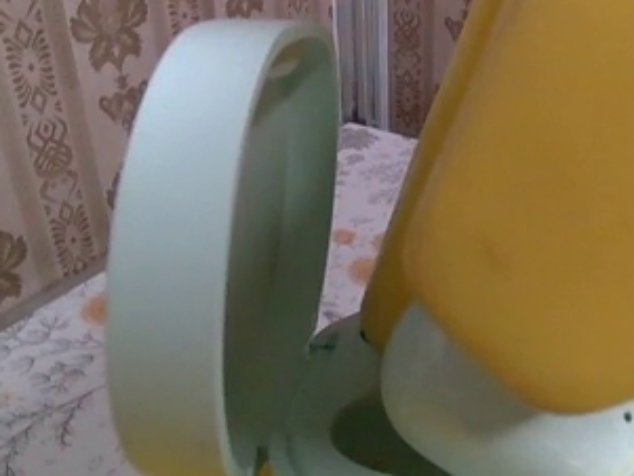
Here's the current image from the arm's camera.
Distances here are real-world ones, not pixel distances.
- Tell me how far it is between pixel (x=51, y=188) and pixel (x=392, y=55).
- 381 mm.
- What distance is pixel (x=100, y=5) from the camera at?
- 617 mm.
- what is distance between pixel (x=100, y=5) and pixel (x=150, y=28)
- 49 mm.
- depth of pixel (x=51, y=188)
- 631 mm.
- How far from the camera would you say pixel (x=150, y=28) is?
- 656 mm.
